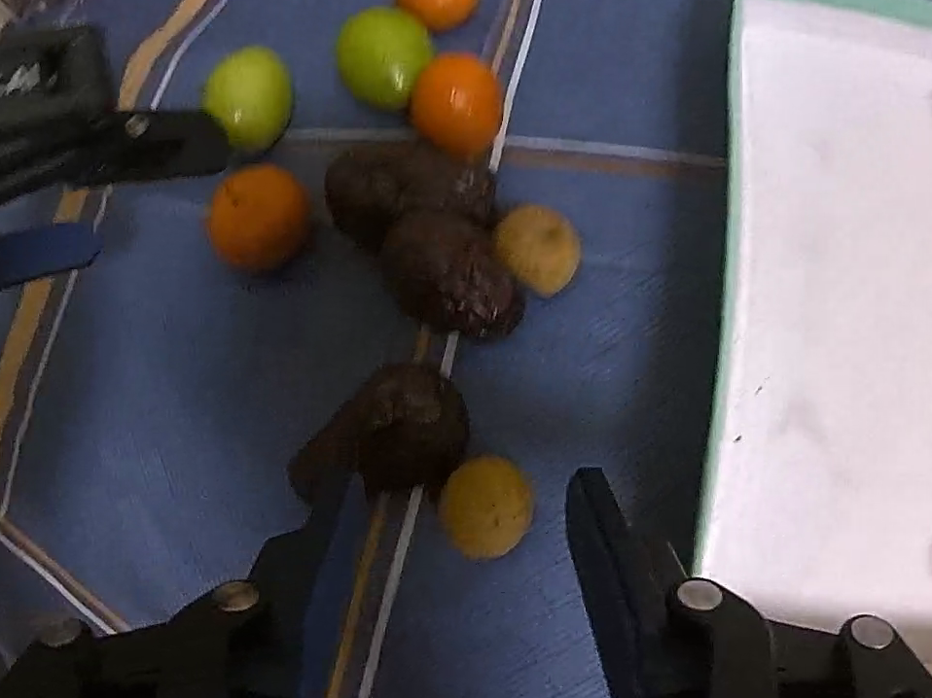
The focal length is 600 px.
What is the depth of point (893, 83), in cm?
17.1
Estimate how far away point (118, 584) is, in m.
0.183
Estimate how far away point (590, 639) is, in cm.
14.1
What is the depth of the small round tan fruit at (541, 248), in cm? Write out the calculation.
True size ≈ 2.6 cm
Endpoints: (507, 214), (571, 278)
Size in the image = √((571 − 507)² + (278 − 214)²) = 91 px
Depth = focal length × true size / size in the image = 600 × 2.6 / 91 = 17.1 cm
